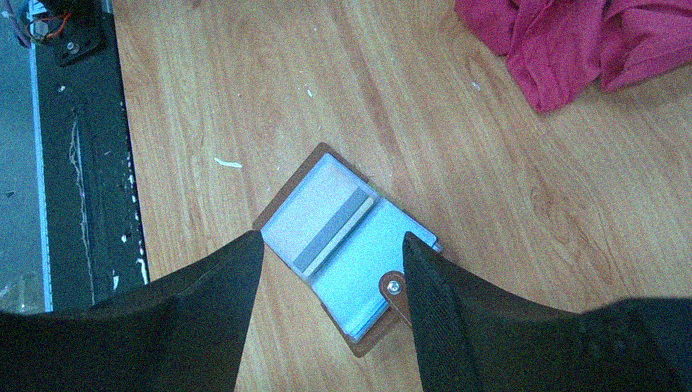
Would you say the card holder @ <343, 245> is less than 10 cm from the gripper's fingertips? No.
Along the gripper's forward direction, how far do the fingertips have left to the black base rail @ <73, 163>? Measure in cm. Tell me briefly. 20.0 cm from the fingertips.
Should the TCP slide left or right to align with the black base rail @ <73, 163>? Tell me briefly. Left, judging by the image.
